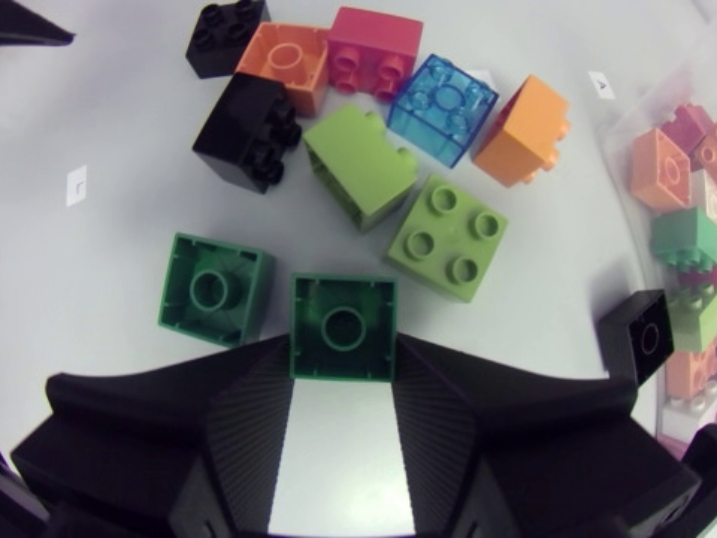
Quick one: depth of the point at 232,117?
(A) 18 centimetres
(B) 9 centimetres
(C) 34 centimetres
B
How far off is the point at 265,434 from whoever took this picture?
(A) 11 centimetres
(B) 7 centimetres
B
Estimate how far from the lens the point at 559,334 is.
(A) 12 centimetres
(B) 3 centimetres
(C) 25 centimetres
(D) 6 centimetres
A
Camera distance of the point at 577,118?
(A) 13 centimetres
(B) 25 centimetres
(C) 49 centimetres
A
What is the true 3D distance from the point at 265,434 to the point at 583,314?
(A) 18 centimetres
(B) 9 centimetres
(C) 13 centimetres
C
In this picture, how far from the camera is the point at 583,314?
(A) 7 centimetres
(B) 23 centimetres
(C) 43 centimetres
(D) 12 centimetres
D
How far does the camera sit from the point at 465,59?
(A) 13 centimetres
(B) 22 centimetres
A
